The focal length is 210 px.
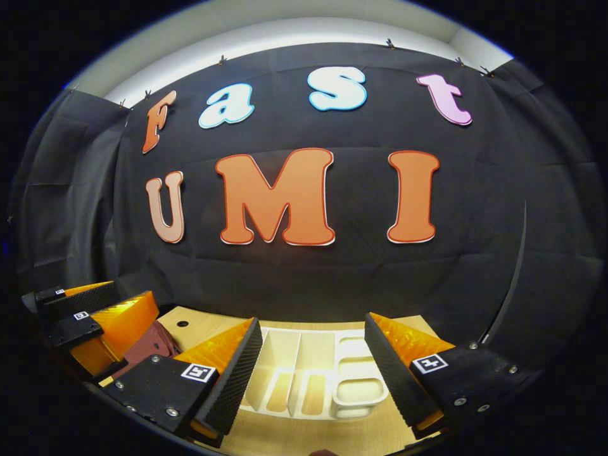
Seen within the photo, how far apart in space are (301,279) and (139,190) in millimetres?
799

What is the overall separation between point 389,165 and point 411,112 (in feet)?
0.762

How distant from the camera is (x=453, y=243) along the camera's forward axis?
541 millimetres

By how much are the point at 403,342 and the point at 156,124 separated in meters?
1.122

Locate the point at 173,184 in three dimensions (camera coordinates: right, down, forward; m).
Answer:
(-0.466, -0.192, 0.636)

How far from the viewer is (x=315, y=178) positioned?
21.53 inches

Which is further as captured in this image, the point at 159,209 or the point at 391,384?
the point at 159,209

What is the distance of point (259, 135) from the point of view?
1.882 feet

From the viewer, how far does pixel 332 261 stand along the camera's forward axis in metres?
0.588

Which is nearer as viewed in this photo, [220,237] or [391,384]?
[391,384]

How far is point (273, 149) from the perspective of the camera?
0.565 m

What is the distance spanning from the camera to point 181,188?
63.6cm

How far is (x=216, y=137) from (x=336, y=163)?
0.416 metres

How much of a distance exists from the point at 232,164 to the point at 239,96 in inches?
13.25

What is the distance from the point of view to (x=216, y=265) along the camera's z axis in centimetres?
64.6

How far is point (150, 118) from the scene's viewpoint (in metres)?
0.677

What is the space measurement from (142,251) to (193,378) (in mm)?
942

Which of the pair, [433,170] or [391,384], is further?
[433,170]

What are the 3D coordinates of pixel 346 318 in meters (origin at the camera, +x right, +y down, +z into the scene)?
(0.150, 0.345, 0.639)

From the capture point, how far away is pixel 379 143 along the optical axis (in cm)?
51.3

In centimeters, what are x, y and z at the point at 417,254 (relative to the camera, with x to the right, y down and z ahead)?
(34.3, 8.1, 56.1)
